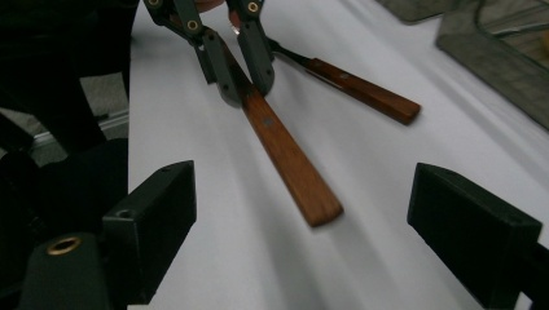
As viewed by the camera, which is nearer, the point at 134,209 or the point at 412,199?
the point at 134,209

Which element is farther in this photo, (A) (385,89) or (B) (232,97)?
(A) (385,89)

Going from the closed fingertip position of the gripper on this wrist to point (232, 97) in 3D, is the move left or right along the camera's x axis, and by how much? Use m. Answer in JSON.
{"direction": "left", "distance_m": 0.031}

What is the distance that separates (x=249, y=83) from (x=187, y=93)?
100 millimetres

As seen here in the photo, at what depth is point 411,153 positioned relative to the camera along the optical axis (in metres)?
0.179

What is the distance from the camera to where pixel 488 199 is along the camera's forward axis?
7.1 cm

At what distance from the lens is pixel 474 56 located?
20.2 centimetres

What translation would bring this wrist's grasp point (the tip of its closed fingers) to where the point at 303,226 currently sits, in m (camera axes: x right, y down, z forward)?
(0.008, 0.035, 0.049)

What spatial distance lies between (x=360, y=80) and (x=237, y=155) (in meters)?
0.107

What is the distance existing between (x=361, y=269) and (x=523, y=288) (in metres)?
0.086

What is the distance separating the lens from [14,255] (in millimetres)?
193

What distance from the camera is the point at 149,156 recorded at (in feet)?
0.695

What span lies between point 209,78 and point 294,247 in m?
0.105

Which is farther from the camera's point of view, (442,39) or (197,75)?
(197,75)

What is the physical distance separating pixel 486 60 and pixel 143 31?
345 mm

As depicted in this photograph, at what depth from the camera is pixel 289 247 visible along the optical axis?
0.509 ft

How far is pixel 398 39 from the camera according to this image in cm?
25.0

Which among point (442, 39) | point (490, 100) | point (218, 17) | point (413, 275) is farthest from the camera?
point (218, 17)

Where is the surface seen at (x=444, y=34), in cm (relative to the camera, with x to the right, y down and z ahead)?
(13.5, -9.6, 22.1)

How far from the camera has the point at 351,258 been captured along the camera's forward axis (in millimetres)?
146

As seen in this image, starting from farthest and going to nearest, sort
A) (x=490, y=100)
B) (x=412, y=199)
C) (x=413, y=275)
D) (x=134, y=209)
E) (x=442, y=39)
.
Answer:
(x=442, y=39)
(x=490, y=100)
(x=413, y=275)
(x=412, y=199)
(x=134, y=209)

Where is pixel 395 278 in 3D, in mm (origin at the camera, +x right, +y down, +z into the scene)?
(60, 61, 138)

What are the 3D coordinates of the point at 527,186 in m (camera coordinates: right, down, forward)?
(0.140, 0.017, 0.154)

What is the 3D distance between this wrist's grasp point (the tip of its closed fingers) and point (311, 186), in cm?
1.1

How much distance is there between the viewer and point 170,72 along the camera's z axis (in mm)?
273

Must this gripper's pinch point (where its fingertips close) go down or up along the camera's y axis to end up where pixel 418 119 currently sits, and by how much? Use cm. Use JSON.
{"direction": "up", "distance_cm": 3.1}

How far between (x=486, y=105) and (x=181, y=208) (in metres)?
0.210
